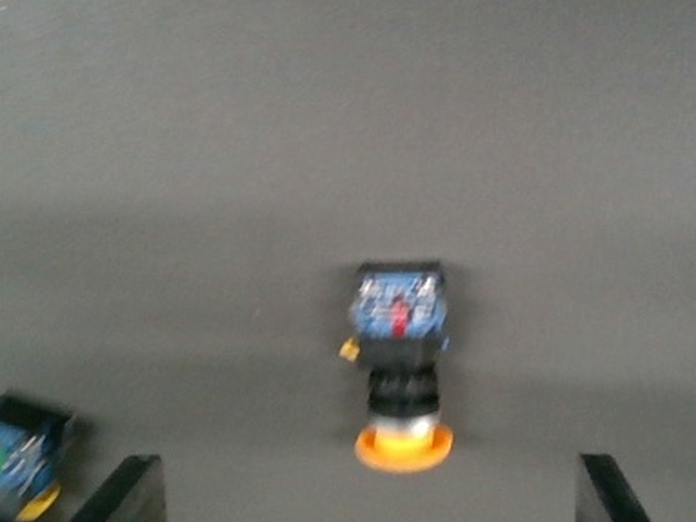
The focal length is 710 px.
the depth at pixel (x=111, y=388), in centimetres? Answer in JSON.
Answer: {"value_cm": 32.2}
Of pixel (x=120, y=453) and pixel (x=497, y=233), which one is farther from the camera? Answer in JSON.
Answer: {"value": "pixel (x=120, y=453)"}
From where the camera sits, does pixel (x=695, y=44) lie nearer than pixel (x=506, y=428)? Answer in JSON.
Answer: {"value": true}
What's the distance from my viewpoint to pixel (x=168, y=220), in centimetres? Answer in JSON.
Answer: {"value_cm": 30.2}
Estimate, in the real 3D scene, the distance from pixel (x=506, y=428) to pixel (x=111, y=388). In centimetres, please. Answer in JSON.
Answer: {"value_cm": 17.5}
How far from the camera would you say pixel (x=29, y=501) is, in centimetres? Answer in JSON.
Answer: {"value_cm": 30.9}
